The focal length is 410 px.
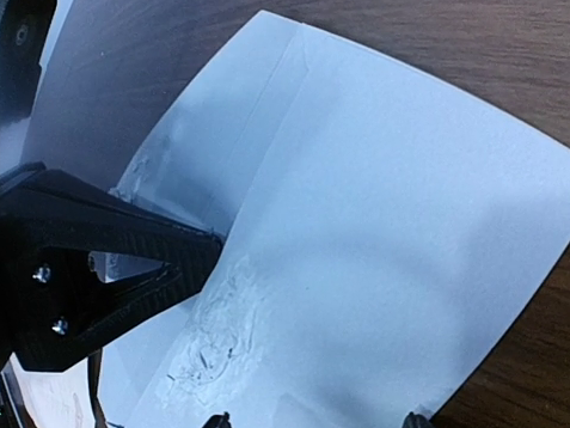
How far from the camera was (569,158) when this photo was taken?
3.03 inches

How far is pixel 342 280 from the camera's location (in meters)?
0.111

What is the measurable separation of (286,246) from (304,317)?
23 mm

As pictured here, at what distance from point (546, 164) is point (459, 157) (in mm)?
23

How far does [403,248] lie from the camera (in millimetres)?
101

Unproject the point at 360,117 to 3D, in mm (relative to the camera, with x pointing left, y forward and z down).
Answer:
(-22, 117, -29)

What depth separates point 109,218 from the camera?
0.124 m

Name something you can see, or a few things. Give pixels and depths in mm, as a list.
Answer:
- envelope (402, 224): 103 mm

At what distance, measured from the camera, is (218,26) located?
0.606 ft

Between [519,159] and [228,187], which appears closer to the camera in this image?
[519,159]

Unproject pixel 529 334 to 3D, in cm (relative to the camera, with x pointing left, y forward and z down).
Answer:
(-5.5, 7.7, 2.7)

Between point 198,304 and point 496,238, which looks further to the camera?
point 198,304

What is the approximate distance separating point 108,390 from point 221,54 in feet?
0.598

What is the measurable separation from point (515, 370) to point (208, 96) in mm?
154

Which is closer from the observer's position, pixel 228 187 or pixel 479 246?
pixel 479 246

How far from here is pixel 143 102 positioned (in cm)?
22.3

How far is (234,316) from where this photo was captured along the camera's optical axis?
13.6 centimetres

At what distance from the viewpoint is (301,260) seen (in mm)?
122
